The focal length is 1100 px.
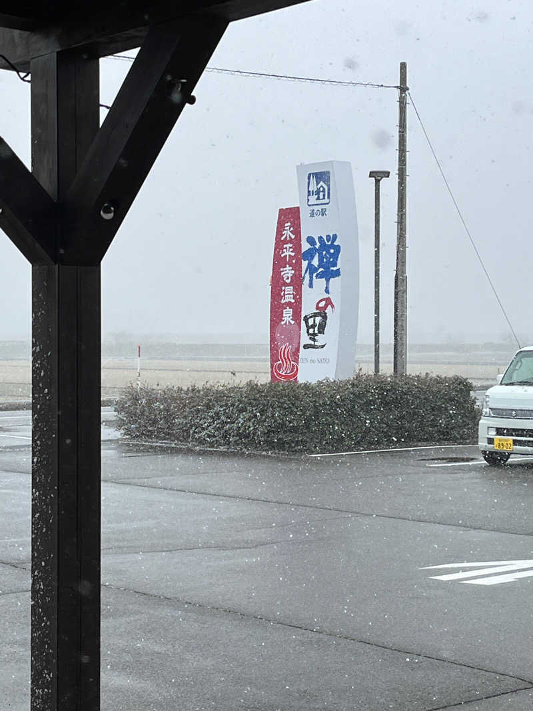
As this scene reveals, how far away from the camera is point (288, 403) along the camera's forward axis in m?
16.8

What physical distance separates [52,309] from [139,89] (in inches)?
33.2

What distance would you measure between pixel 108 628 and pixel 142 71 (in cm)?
381

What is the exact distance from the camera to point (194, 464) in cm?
1566

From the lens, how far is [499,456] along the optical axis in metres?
15.6

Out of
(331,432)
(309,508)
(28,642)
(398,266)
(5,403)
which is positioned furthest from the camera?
(5,403)

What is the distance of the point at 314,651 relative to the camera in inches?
240

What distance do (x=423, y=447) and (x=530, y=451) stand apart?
332 centimetres

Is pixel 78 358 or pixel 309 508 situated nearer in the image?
pixel 78 358

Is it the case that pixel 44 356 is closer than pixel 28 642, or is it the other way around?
pixel 44 356

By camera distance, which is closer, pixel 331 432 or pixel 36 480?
pixel 36 480

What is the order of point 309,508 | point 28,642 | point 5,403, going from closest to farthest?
1. point 28,642
2. point 309,508
3. point 5,403

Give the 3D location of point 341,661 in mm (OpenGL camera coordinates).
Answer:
(399, -1630, -5883)

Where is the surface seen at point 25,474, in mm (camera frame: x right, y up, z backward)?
(-3297, -1623, -15109)

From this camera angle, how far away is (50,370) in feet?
13.1

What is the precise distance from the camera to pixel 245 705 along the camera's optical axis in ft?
17.0

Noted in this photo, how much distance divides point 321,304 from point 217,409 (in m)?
2.86

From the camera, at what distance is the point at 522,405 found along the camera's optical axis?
1495cm

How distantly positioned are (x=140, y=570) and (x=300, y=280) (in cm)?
1150

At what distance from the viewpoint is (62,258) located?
3.98 meters

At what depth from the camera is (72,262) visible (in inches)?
157

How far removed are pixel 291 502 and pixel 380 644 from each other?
5747 millimetres

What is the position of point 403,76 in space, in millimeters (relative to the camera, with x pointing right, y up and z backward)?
(2938, 5976, -23688)
